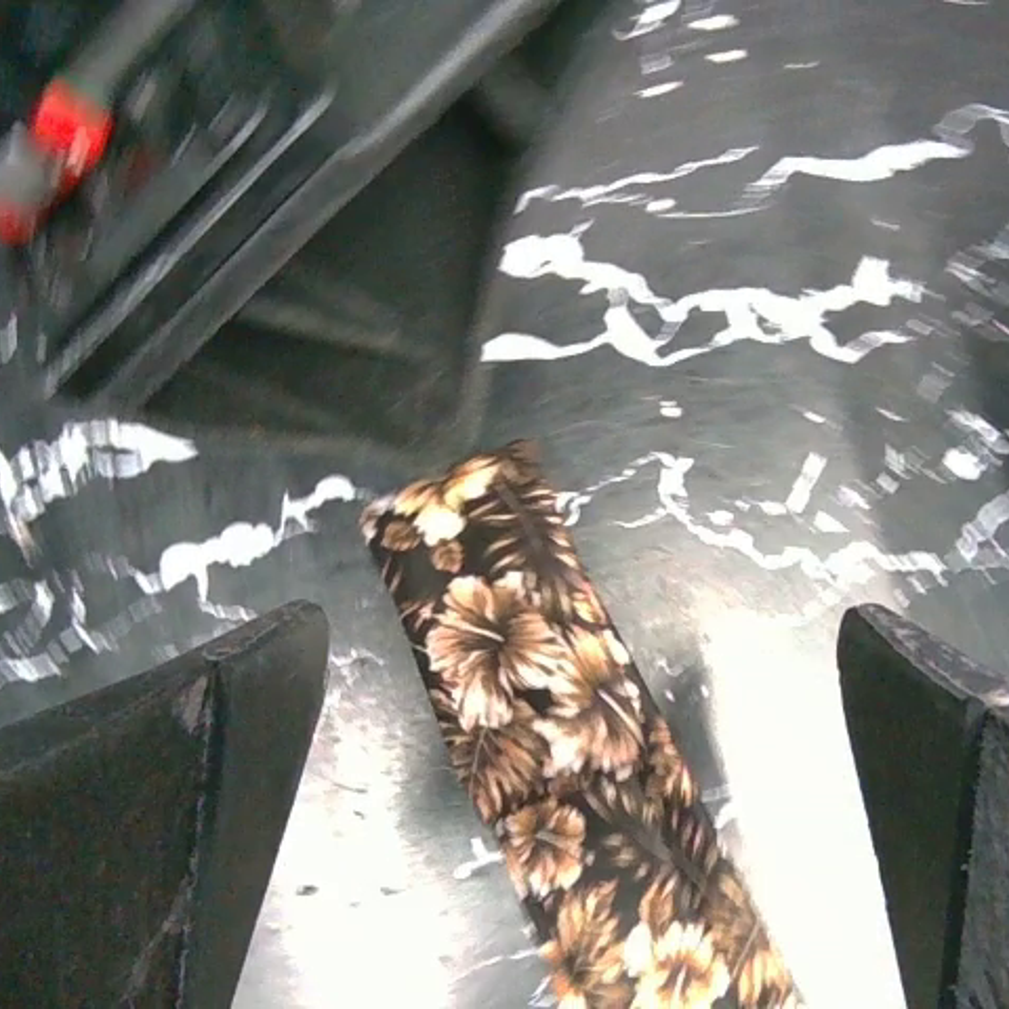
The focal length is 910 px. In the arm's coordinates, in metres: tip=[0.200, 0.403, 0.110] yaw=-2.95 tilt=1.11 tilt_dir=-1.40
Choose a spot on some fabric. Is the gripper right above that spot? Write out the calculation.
Fabric: at (560, 740)
Spot straight below the gripper: (578, 646)
Offset right in the picture ≈ -0.004 m
Offset up in the picture ≈ -0.020 m
Picture right, in the arm's axes = (cos(yaw), sin(yaw)) = (cos(-2.95), sin(-2.95)) = (-0.982, -0.190)
Picture up, in the arm's axes = (-sin(yaw), cos(yaw)) = (0.190, -0.982)
Move = offset right × picture right + offset up × picture up = -0.004 × (-0.982, -0.190) + (-0.020) × (0.190, -0.982) = (0.000, 0.020) m
New position = tip + move = (0.200, 0.403) + (0.000, 0.020) = (0.200, 0.423) m
Length of the move = √(0.000² + 0.020²) = 0.02000 m
Lined up (within 0.02 m)? 0.02000 ≥ 0.02, so no
